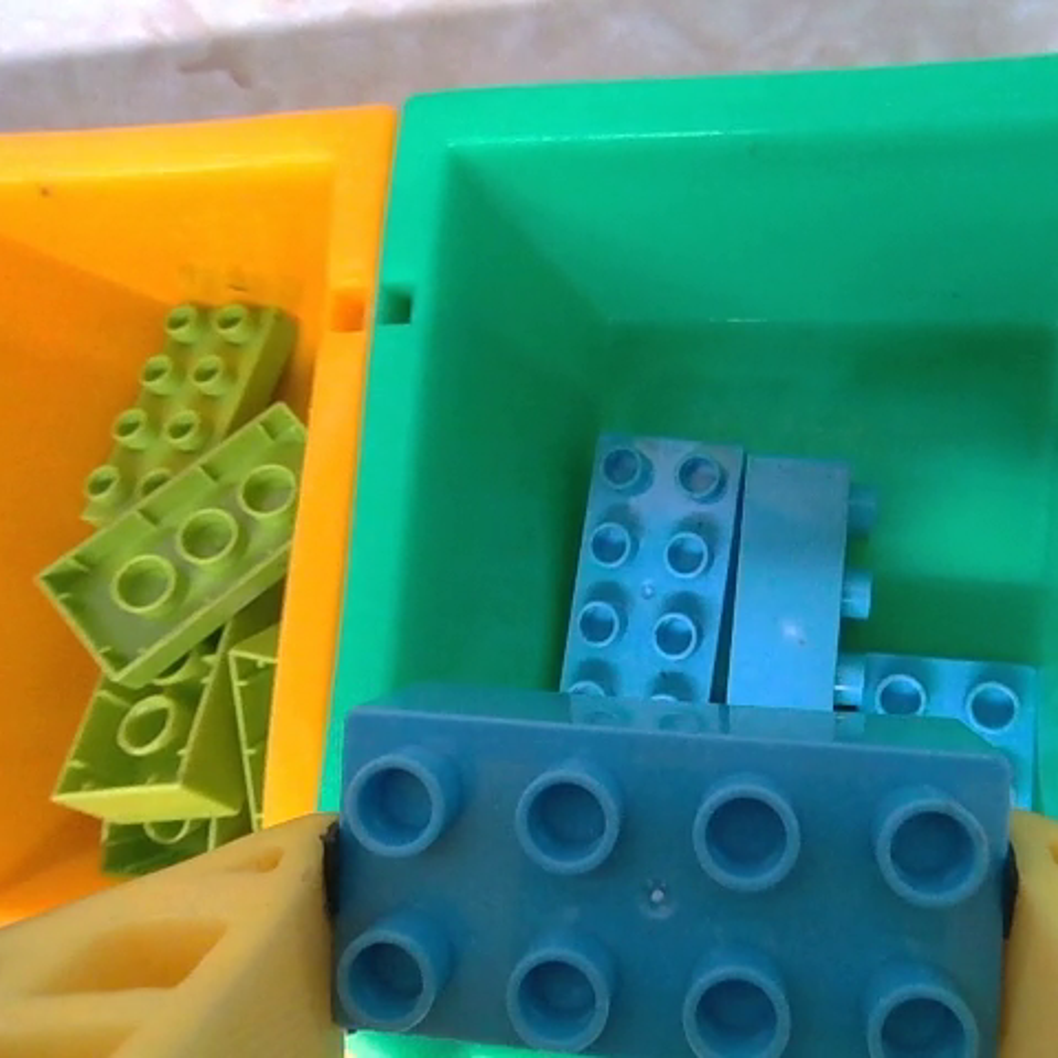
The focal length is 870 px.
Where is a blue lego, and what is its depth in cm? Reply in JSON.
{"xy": [801, 508], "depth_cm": 15.7}
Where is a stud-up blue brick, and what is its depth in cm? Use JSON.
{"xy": [600, 876], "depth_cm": 7.7}
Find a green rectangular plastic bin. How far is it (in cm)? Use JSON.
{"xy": [968, 281], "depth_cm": 16.0}
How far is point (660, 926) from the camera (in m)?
0.076
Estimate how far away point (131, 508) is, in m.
0.204
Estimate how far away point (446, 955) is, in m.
0.078
